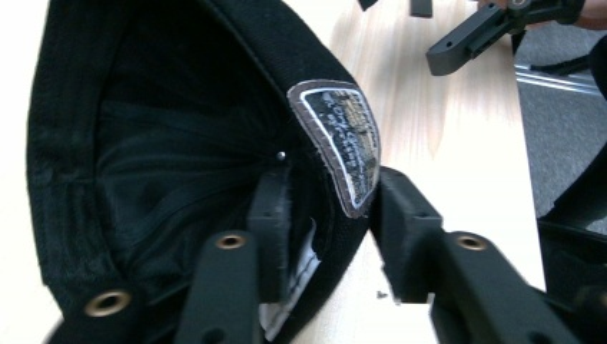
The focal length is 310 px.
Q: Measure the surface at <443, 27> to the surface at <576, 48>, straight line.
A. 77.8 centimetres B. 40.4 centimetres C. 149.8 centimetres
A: C
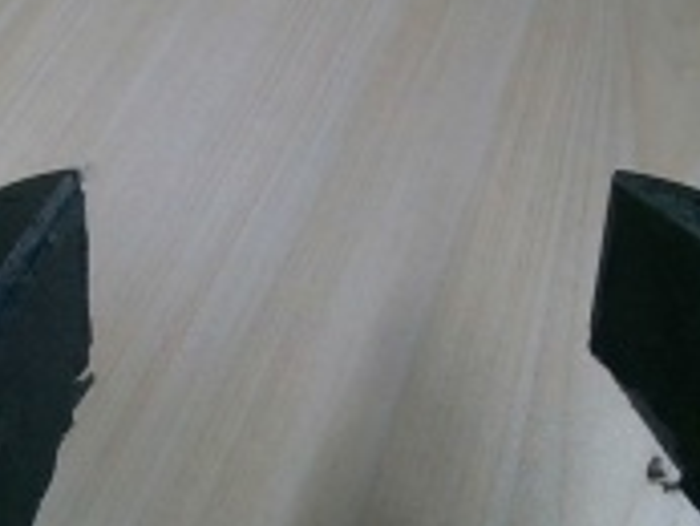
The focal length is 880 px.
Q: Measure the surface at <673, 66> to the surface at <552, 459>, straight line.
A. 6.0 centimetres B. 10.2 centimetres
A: B
